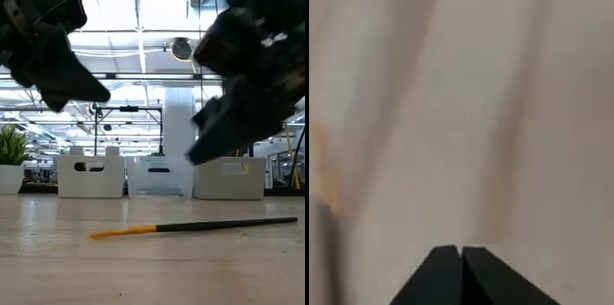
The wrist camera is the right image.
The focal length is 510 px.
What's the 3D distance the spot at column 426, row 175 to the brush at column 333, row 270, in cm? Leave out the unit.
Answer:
4.5
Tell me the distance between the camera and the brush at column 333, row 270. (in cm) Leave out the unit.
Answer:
15.4
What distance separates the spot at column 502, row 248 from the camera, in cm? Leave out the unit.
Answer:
15.5
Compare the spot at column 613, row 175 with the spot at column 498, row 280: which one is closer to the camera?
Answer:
spot at column 498, row 280
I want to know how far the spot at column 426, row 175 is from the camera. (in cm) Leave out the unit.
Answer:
17.3
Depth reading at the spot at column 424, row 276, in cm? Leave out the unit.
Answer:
8.8
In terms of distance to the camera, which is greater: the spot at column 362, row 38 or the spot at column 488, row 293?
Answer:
spot at column 362, row 38
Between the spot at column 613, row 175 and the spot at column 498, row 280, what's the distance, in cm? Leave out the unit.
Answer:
9.2
